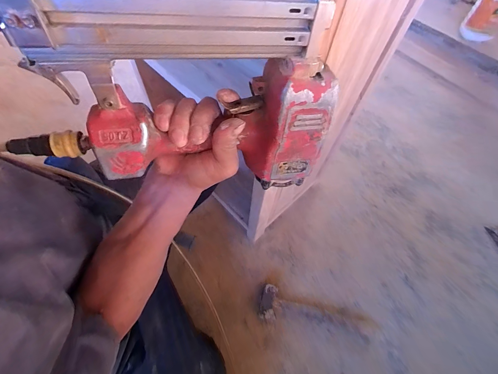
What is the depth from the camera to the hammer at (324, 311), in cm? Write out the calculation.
Edge pixels: (261, 290), (377, 327)
Physical size across the view ≈ 33.7 cm
Size in the image = √((377 − 261)² + (327 − 290)²) = 122 px
Focal length ≈ 250 px
Depth = focal length × physical size / size in the image = 250 × 33.7 / 122 = 69.1 cm
